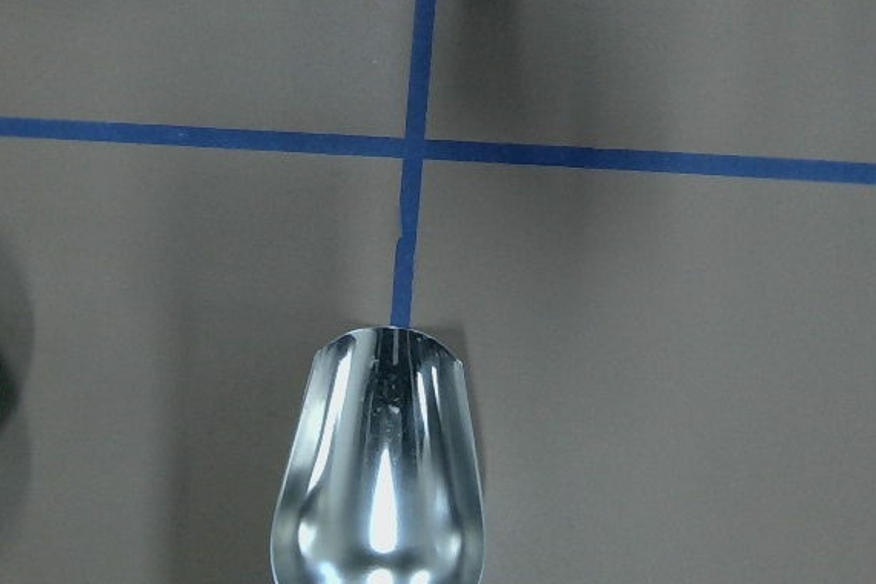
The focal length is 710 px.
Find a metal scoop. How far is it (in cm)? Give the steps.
Position in the image: (378, 514)
Opposite edges: (277, 508), (481, 508)
Size in the image = 481 - 277 = 204 px
Physical size ~ 9.7 cm
Distance = focal length * physical size / size in the image = 710 * 9.7 / 204 = 33.8 cm
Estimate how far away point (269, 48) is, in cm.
35.9
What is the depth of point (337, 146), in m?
0.36
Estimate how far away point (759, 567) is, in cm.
35.3
